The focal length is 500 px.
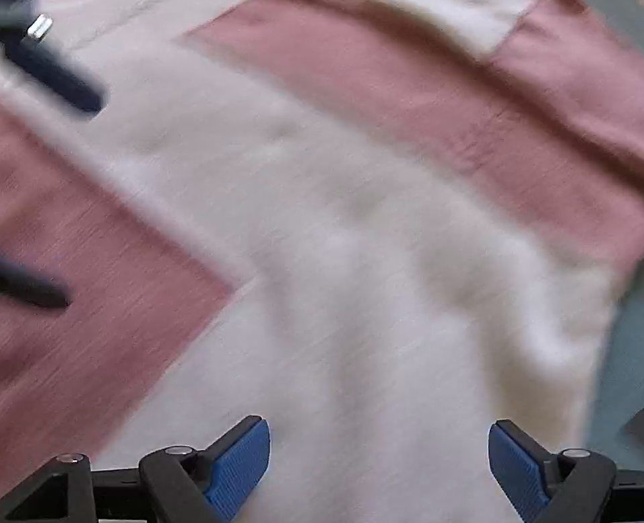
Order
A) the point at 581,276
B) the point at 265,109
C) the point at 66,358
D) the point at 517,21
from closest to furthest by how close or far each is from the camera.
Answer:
the point at 66,358
the point at 581,276
the point at 265,109
the point at 517,21

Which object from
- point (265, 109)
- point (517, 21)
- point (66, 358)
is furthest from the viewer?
point (517, 21)

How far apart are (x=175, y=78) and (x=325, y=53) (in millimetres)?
82

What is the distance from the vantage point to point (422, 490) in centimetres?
15.4

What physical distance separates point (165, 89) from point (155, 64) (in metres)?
0.03

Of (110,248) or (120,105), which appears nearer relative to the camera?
(110,248)

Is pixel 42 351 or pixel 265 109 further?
pixel 265 109

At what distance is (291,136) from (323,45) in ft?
0.25

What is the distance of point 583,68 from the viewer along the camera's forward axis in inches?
11.42

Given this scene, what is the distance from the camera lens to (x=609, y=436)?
17.0cm

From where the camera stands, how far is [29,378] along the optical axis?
166 mm

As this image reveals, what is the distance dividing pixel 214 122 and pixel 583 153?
0.631 ft

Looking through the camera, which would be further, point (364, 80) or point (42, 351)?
point (364, 80)

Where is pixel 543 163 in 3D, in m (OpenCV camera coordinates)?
(0.111, -0.052, 0.235)

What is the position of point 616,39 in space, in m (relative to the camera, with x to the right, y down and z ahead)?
(0.229, -0.188, 0.326)

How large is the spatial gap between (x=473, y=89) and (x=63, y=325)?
0.769ft

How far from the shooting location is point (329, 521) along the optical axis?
14.8 cm

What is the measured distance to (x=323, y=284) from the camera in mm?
193

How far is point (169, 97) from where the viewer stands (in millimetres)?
238

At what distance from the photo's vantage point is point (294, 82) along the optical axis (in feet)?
0.82

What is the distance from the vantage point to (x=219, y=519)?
0.07 meters

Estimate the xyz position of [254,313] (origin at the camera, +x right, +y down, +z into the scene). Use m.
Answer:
(-0.025, 0.019, 0.185)

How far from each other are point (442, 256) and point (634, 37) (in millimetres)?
330
